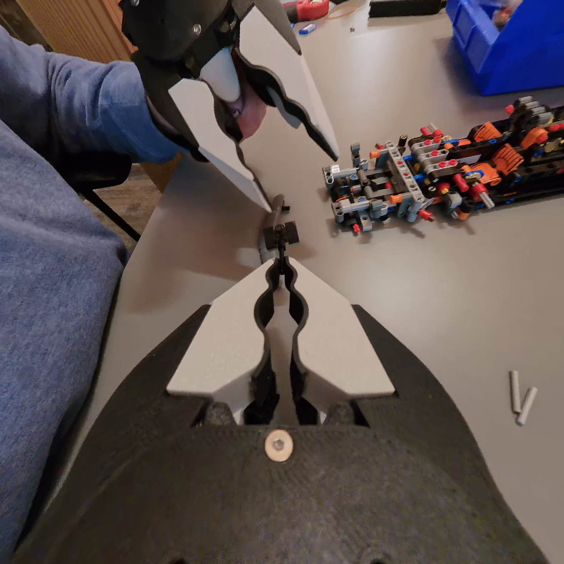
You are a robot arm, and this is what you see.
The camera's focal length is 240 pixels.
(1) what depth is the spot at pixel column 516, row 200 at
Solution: 206 mm
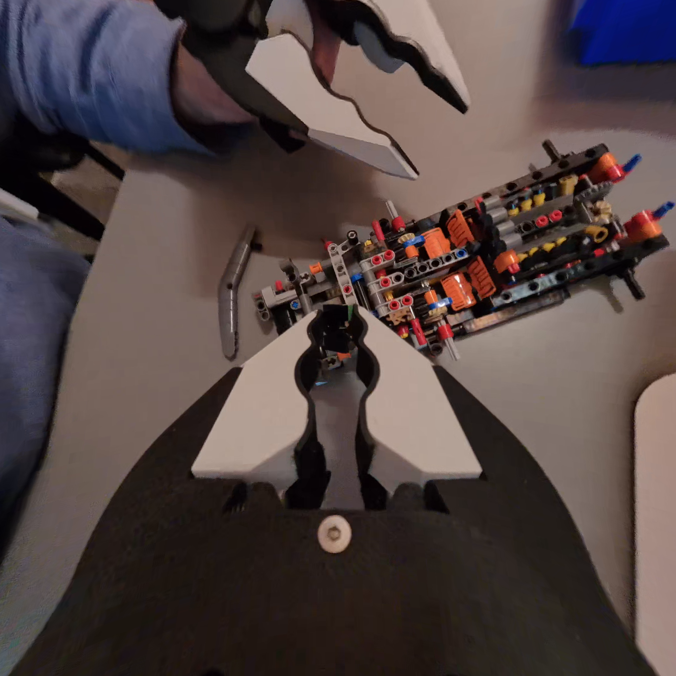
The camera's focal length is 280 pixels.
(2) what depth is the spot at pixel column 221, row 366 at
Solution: 228 mm
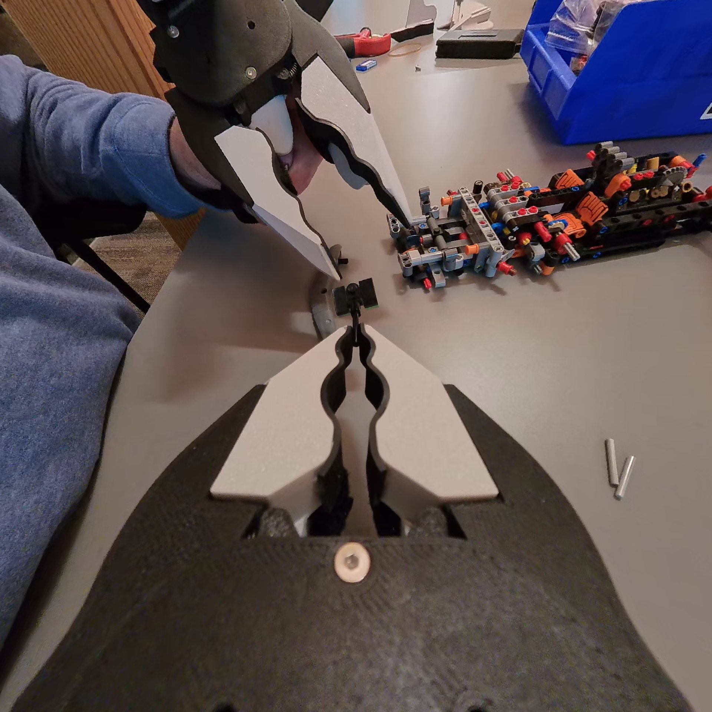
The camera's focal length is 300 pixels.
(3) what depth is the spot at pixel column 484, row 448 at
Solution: 74 mm
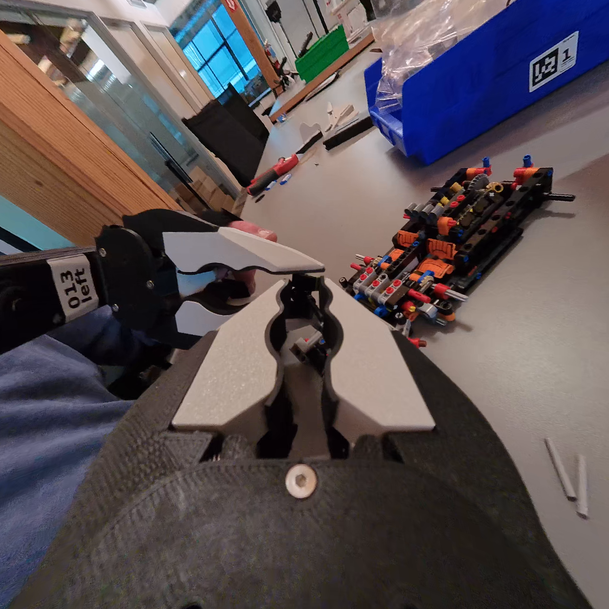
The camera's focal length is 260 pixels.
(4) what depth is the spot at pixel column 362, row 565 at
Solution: 40 mm
